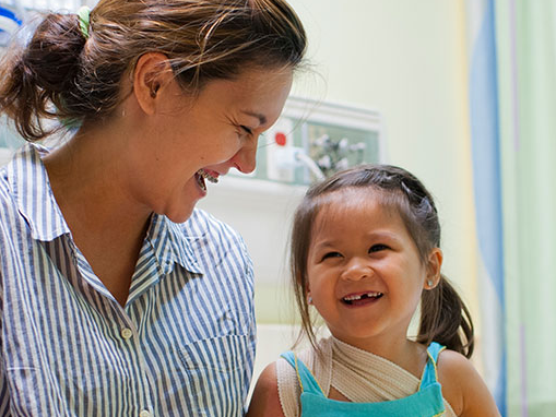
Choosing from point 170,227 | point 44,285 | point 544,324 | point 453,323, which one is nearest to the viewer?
point 44,285

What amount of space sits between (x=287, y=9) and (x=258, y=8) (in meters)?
0.06

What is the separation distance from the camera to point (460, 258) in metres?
2.96

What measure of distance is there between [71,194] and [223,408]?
0.31 meters

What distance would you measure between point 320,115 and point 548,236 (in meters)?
0.62

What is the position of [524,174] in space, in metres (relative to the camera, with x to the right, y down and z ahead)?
(0.61, -0.09, 2.70)

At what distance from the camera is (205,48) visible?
1.25 metres

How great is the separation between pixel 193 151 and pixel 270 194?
4.00 feet

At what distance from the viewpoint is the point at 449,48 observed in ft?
10.0

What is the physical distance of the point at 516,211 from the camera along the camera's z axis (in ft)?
8.85

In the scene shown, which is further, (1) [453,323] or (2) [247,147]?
(1) [453,323]

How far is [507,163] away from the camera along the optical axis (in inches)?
107

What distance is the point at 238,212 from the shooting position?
2.44 metres

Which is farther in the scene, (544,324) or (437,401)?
(544,324)

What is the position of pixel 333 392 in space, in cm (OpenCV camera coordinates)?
(8, 25, 147)

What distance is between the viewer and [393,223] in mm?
1526

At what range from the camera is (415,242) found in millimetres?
1561

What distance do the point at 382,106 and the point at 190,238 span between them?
157 centimetres

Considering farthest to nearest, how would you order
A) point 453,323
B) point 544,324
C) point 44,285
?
point 544,324 > point 453,323 > point 44,285

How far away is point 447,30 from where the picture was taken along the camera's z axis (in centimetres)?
307

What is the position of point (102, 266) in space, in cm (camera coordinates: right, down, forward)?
(-20, 7, 125)

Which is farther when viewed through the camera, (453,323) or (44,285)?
(453,323)

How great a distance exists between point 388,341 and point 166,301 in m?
0.38
